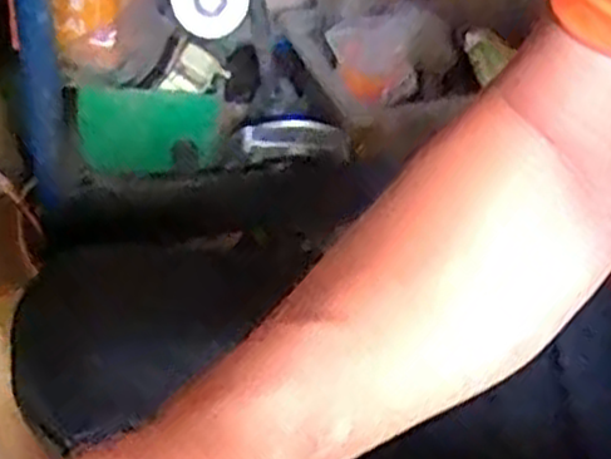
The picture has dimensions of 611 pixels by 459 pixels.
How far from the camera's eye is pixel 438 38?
2.445 ft

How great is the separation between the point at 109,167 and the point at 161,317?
0.156 m

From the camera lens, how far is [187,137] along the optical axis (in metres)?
0.719

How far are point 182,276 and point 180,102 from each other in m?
0.158

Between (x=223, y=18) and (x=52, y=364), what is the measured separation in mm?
249

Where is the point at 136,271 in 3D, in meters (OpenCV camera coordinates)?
(-0.111, 0.027, 0.609)

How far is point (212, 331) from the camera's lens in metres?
0.612

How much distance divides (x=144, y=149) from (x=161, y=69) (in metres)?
0.065

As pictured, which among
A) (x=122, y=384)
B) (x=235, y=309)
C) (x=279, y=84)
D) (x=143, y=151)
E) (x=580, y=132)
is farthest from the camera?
(x=279, y=84)

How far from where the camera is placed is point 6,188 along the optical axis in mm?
803

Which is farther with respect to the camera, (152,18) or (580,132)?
(152,18)

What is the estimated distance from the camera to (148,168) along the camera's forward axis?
711mm

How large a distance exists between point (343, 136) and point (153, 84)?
0.484 ft

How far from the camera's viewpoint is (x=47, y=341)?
552mm

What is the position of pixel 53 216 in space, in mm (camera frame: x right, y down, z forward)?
(-182, -9, 671)

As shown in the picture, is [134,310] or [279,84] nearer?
[134,310]

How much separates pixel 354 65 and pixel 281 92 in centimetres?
9.4

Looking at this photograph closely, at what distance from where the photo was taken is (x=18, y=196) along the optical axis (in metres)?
0.817

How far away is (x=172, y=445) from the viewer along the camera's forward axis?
24.6 cm

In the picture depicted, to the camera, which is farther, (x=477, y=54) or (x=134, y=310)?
(x=477, y=54)

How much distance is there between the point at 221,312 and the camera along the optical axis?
62.3cm

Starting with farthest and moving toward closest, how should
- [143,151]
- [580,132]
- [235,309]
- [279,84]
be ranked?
1. [279,84]
2. [143,151]
3. [235,309]
4. [580,132]

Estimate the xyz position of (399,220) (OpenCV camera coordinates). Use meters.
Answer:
(0.035, -0.003, 0.354)
